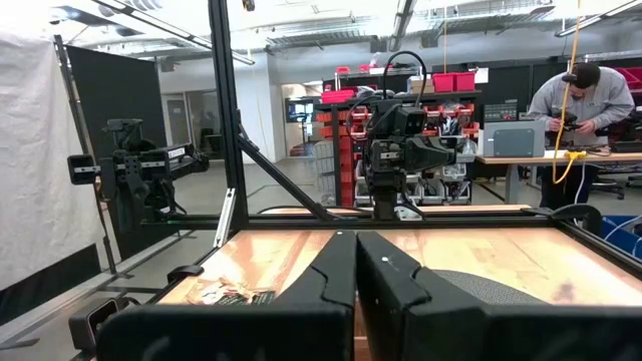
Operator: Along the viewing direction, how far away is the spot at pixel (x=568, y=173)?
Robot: 2.11 m.
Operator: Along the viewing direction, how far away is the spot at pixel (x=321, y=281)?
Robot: 0.07 m.
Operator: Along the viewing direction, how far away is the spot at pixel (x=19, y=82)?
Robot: 1.85 m.
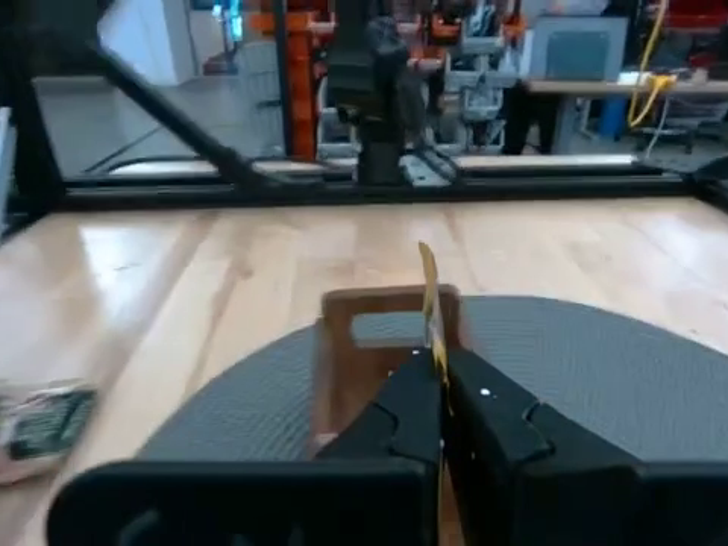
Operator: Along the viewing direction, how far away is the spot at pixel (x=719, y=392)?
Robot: 0.26 m.
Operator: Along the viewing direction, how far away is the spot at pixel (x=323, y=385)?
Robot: 0.22 m.
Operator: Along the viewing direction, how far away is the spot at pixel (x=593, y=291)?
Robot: 0.37 m.
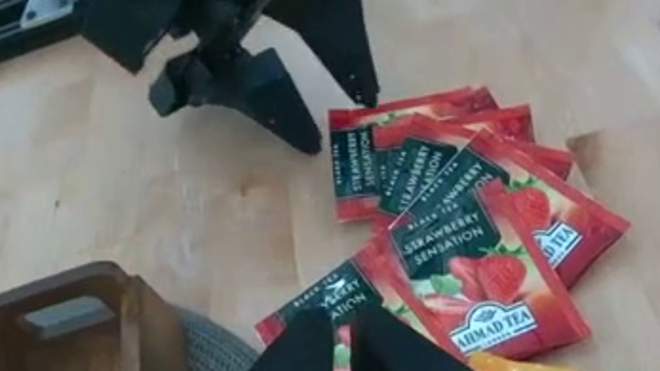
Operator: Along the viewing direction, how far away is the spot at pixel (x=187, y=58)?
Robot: 0.35 m.
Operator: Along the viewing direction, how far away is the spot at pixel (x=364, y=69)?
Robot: 0.32 m.
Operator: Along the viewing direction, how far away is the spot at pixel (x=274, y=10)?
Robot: 0.30 m.
